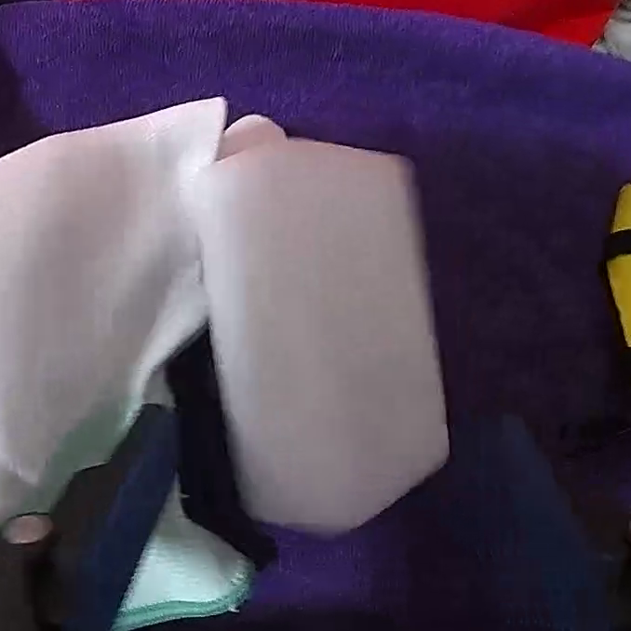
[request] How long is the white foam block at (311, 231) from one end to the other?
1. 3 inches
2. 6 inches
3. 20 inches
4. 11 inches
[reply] 1. 3 inches
